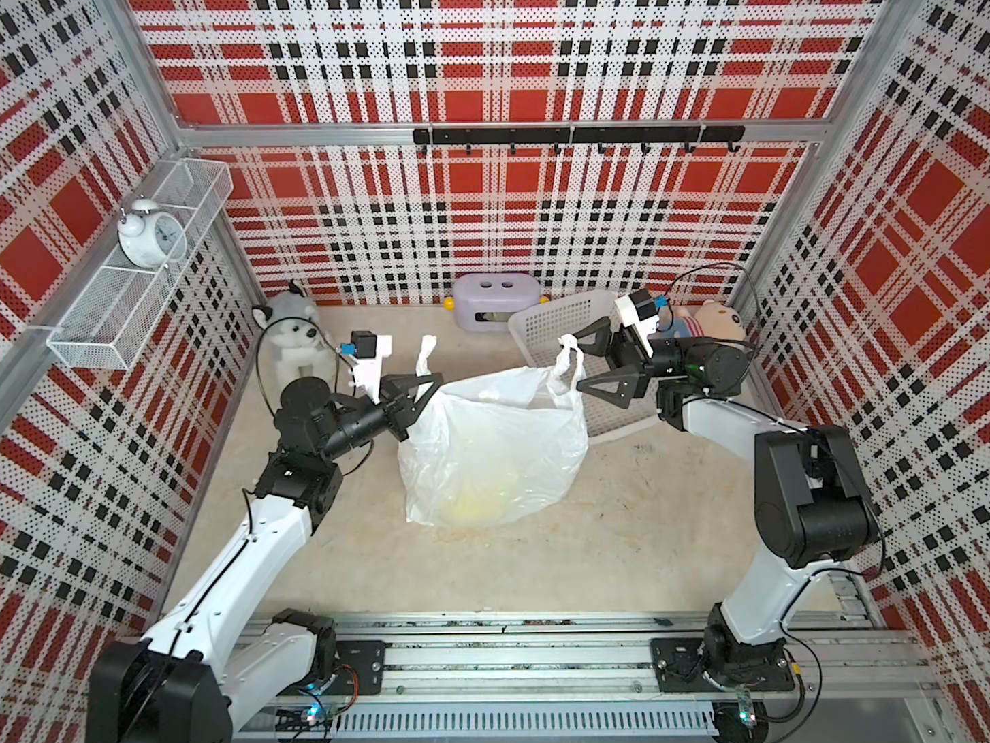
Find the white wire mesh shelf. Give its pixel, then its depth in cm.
(154, 247), 71.2 cm
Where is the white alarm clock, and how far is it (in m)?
(148, 237), 0.709 m
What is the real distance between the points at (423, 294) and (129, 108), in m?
0.673
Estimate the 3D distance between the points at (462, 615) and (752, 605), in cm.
43.8
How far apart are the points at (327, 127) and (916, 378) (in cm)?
106.6
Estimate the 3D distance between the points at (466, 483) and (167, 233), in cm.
60.5
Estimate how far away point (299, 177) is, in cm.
100.5
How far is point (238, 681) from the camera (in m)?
0.502
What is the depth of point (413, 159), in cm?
97.5
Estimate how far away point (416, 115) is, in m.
0.903
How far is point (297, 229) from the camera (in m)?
1.100
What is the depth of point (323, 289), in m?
1.237
